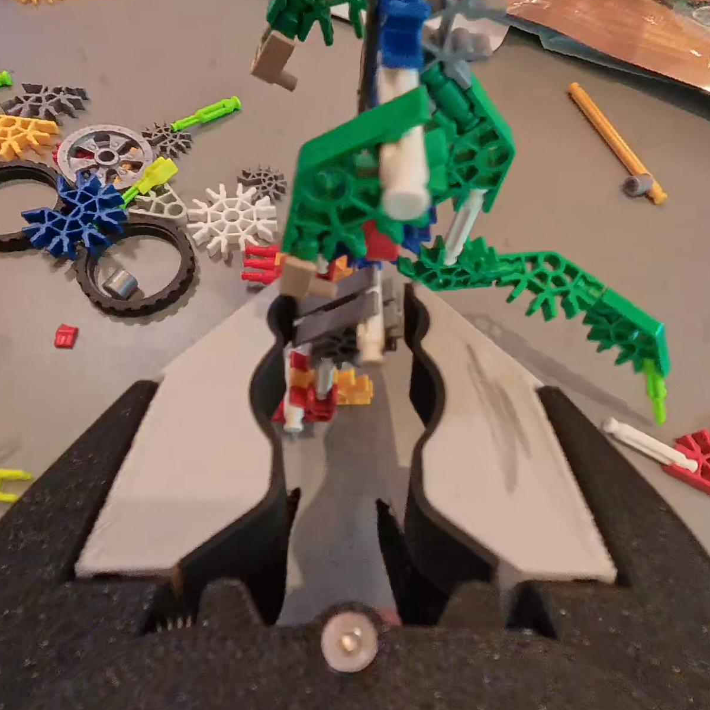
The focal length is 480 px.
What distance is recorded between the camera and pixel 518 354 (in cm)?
19.6

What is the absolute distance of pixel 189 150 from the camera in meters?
0.223

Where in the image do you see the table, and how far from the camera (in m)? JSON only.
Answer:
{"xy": [706, 323], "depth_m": 0.210}

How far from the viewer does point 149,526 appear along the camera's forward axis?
68 mm

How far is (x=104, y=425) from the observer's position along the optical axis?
84 millimetres

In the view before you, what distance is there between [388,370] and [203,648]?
0.460ft

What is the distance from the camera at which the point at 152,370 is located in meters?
0.177

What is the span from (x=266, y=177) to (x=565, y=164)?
15.4 cm

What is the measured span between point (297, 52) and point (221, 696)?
0.294 metres

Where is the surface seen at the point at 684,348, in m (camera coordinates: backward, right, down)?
(-0.204, 0.141, -0.004)

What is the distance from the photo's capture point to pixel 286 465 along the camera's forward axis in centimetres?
16.8

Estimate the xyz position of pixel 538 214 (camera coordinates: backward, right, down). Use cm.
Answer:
(-22.8, 8.8, -6.9)

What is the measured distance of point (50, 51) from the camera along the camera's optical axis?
241 mm

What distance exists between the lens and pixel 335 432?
0.574 feet
